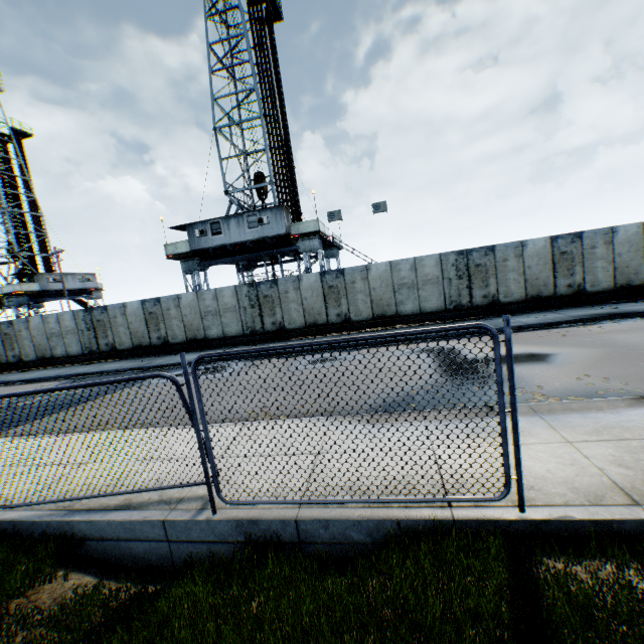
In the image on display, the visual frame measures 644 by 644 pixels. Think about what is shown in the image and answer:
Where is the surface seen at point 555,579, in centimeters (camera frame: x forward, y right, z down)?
(295, 214, 235)

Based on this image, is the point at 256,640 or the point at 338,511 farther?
the point at 338,511

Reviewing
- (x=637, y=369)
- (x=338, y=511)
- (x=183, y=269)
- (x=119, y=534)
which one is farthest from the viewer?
(x=183, y=269)

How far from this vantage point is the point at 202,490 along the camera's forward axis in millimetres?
4891

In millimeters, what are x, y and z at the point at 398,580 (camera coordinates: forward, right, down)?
(3004, 718, 2408)

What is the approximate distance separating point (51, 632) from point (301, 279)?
49.8 feet

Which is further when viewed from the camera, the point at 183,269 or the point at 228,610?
the point at 183,269

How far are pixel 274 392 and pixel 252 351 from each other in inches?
240

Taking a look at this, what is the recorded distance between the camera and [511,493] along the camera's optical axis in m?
3.89

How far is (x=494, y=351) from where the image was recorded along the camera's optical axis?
11.1ft

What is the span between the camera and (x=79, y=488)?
5477 mm

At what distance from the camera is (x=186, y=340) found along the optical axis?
752 inches

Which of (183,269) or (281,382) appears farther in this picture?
(183,269)

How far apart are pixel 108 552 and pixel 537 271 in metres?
18.0

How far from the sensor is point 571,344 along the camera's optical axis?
10062mm

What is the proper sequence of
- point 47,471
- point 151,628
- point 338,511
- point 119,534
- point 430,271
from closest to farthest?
point 151,628, point 338,511, point 119,534, point 47,471, point 430,271

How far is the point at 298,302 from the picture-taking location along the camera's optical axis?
691 inches

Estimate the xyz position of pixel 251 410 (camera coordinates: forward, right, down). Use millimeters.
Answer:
(8531, -1880, 2333)

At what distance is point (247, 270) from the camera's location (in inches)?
1288

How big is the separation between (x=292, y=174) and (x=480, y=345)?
22160 mm

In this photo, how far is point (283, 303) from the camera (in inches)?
698

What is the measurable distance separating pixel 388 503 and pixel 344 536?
2.18 ft

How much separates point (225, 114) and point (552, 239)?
917 inches
